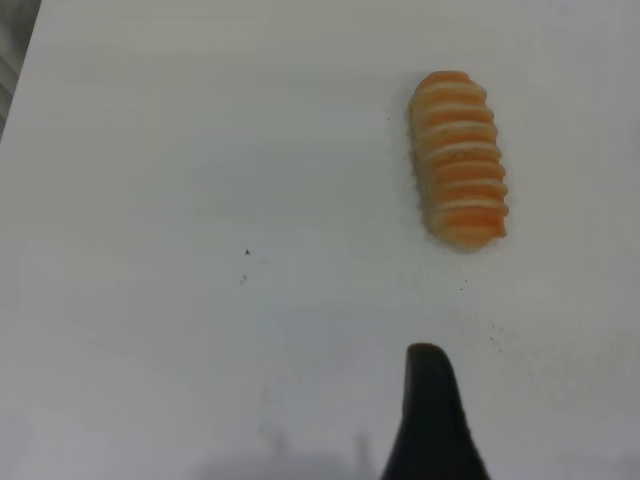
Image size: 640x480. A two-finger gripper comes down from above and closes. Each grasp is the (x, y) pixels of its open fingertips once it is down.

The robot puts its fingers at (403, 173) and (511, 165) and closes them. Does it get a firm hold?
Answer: Yes

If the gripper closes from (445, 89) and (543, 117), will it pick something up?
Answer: No

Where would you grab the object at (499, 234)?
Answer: [[404, 167], [506, 159]]

